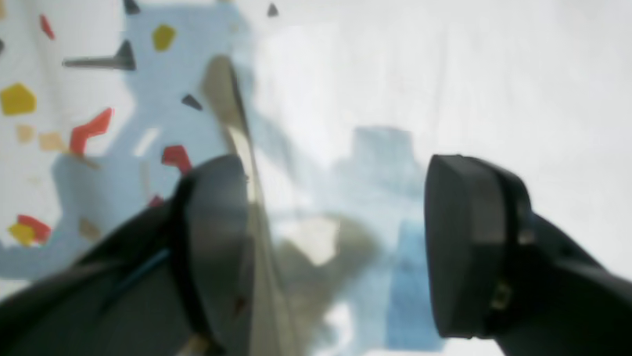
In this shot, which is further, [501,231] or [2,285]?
[2,285]

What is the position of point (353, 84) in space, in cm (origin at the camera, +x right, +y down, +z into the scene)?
(1.3, -3.0, 14.3)

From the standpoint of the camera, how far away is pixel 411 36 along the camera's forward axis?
14.0 centimetres

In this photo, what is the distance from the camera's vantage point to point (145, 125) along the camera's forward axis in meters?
0.15

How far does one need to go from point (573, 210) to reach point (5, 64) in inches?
7.77

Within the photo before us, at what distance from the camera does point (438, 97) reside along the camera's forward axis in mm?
139

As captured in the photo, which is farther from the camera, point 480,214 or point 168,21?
point 168,21

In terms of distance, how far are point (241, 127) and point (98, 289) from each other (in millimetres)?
86

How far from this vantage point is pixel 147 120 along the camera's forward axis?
0.492 ft

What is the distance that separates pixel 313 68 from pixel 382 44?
0.078ft

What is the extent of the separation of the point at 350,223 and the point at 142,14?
98 millimetres

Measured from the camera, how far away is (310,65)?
0.473 ft

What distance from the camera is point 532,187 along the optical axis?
13.6 cm

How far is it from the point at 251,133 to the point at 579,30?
111mm

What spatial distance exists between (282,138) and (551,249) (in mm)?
93

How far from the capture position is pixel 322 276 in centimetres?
14.3

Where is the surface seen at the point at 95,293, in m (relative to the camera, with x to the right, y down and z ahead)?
(-0.034, 0.018, 0.067)

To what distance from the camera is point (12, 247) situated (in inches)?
6.09

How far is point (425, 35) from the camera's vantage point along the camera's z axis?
0.459 feet

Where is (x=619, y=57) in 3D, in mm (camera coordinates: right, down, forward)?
(97, -39, 133)

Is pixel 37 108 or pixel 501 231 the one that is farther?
pixel 37 108
